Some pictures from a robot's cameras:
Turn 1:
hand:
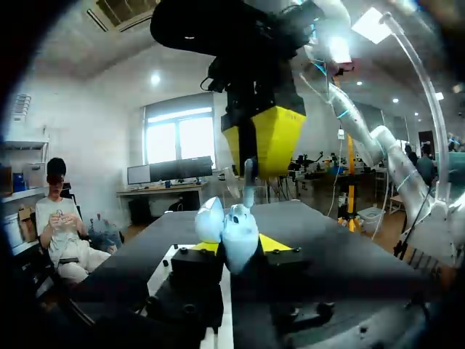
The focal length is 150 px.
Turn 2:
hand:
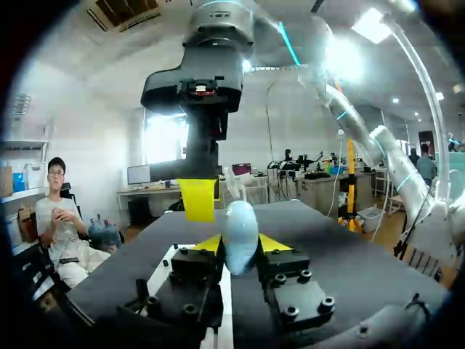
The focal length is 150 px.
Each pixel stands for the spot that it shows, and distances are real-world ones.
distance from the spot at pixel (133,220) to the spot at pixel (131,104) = 234 cm.
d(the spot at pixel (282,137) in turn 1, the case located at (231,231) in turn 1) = 7 cm.
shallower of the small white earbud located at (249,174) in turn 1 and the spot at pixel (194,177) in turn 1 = The small white earbud located at (249,174) in turn 1.
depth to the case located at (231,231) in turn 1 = 10 cm.
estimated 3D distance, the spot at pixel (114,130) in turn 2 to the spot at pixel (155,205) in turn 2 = 166 cm.
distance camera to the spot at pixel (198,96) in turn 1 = 267 cm.
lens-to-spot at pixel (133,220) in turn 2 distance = 235 cm.
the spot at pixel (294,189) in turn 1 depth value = 202 cm.
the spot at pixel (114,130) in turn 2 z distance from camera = 204 cm.
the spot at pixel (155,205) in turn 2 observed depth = 252 cm.
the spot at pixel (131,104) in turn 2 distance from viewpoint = 230 cm.
